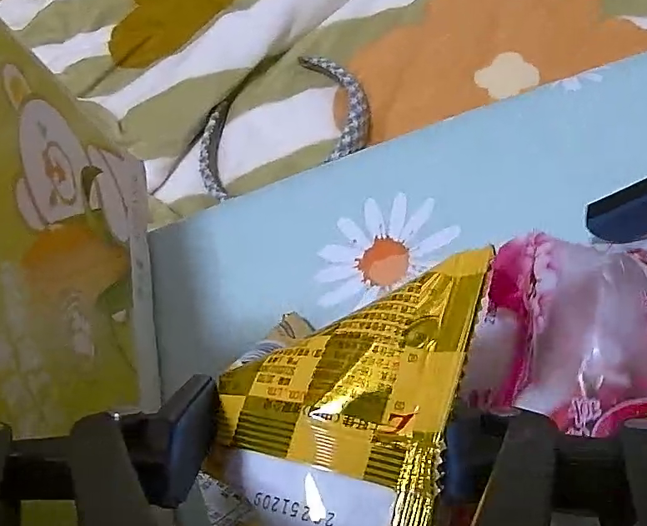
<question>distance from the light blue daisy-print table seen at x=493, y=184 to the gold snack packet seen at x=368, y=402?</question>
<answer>About 12.0 centimeters.</answer>
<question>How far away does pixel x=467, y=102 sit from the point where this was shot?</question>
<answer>About 44.3 centimeters.</answer>
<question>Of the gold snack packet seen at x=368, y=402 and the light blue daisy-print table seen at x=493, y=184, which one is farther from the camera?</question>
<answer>The light blue daisy-print table.</answer>
